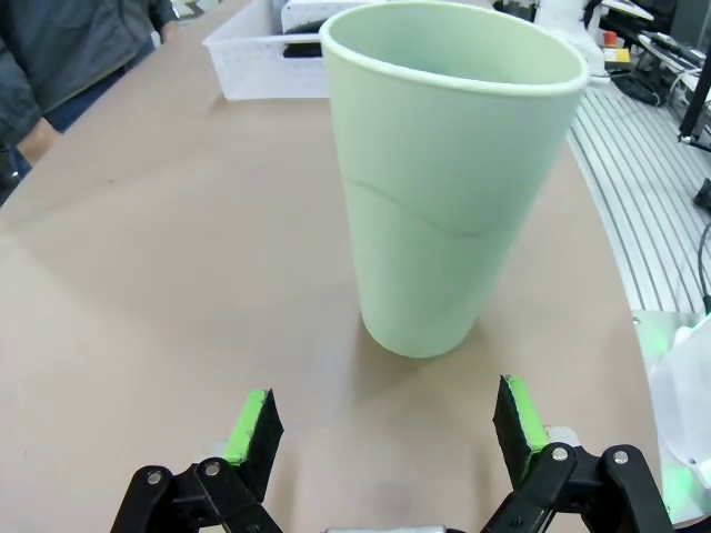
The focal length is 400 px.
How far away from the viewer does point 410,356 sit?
0.701ft

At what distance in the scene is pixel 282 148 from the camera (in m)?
0.33

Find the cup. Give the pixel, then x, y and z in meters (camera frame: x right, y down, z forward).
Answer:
(450, 189), at (0.025, -0.028, 0.112)

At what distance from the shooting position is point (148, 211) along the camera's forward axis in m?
0.29

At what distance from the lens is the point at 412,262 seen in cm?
14.6

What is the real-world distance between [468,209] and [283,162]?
0.775ft

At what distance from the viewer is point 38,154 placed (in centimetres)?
41.0

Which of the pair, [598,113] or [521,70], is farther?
[598,113]

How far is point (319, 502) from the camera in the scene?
0.17 meters

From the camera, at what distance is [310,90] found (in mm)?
375

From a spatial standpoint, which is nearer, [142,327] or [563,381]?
[563,381]

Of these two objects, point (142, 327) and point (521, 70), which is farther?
point (142, 327)

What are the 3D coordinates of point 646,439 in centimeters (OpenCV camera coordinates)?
(16.1, 8.7, 17.7)

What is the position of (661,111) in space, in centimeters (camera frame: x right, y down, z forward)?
(72.1, -42.3, 71.5)

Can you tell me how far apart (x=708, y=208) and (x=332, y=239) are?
663 millimetres

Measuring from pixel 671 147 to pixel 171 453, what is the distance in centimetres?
92.9

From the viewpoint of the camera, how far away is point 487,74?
148mm

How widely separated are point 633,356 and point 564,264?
0.258ft
